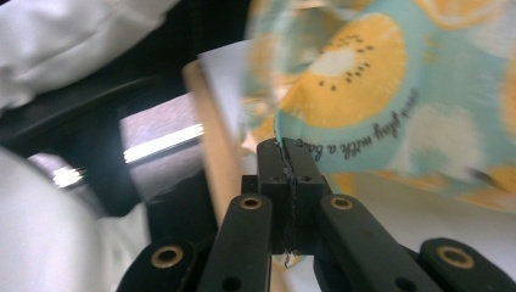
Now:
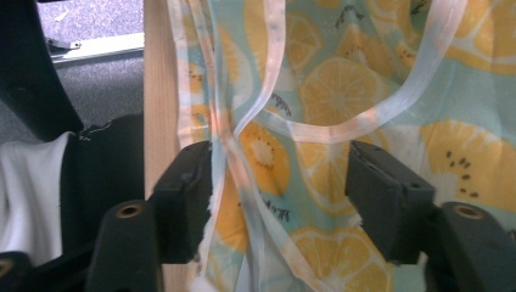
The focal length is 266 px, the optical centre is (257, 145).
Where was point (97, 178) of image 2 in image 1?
[172, 226]
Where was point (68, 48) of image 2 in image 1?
hidden
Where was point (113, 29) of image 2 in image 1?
[150, 136]
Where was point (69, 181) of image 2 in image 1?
[153, 232]
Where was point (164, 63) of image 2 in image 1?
[213, 129]
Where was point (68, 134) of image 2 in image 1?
[144, 203]
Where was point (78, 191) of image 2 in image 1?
[160, 237]
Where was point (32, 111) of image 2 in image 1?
[112, 195]
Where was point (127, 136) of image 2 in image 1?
[189, 193]
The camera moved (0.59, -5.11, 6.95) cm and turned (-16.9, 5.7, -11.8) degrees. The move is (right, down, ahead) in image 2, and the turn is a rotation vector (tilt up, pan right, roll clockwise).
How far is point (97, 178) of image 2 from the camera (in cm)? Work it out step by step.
In image 1: (172, 226)
Lens distortion: small
Without the rotation = (172, 226) rotated by (16.9, -5.7, 11.8) degrees = (138, 126)
Disparity in y = 126 − 178 = -52 px
Pixels from centre = 126 − 145 = -19 px
Depth = (focal length × move down − pixels from centre × move ahead) / disparity = (266 × (-5.11) − (-19) × 6.95) / (-52) = (-1359.26 − (-132.05)) / (-52) = -1227.21 / (-52) = 23.6 cm
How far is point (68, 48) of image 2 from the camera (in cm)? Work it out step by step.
In image 1: hidden, so can't triangulate
Depth by eye ≈ 106.3 cm
